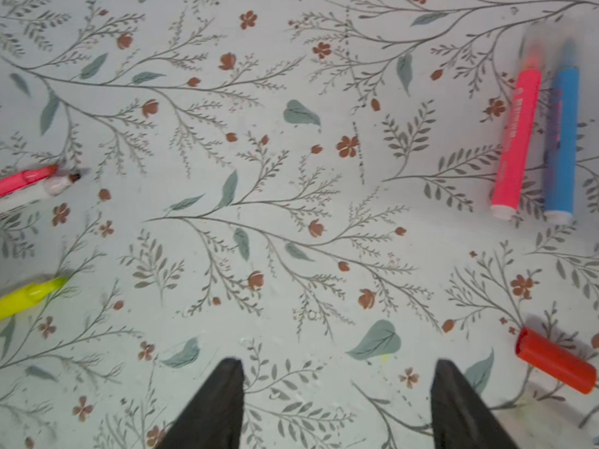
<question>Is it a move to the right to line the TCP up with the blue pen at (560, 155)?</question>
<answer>Yes.</answer>
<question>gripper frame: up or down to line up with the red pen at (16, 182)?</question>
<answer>Down.</answer>
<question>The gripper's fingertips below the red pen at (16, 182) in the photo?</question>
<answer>Yes.</answer>
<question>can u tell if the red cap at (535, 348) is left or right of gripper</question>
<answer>Right.</answer>
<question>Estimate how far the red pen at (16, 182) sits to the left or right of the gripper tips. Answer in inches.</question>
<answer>Left by 10.0 in.</answer>
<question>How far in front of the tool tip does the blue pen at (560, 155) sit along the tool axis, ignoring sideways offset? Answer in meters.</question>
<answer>~0.148 m.</answer>
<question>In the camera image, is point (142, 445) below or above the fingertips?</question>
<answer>Below.</answer>
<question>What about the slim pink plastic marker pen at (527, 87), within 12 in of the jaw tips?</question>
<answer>Yes.</answer>
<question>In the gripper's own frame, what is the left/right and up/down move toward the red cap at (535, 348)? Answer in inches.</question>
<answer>Right by 4.4 in, then down by 3.4 in.</answer>
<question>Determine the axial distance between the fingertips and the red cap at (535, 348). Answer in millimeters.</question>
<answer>~78 mm.</answer>
